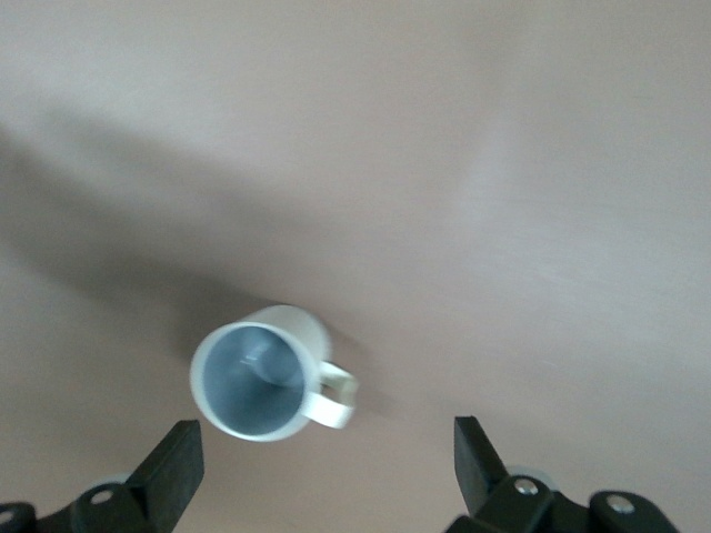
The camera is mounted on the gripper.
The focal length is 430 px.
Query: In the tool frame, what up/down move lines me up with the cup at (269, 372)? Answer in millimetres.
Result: 51 millimetres down
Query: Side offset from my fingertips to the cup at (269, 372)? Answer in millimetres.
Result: 62 millimetres to the left
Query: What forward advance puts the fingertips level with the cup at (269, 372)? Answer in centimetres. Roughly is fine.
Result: approximately 19 centimetres
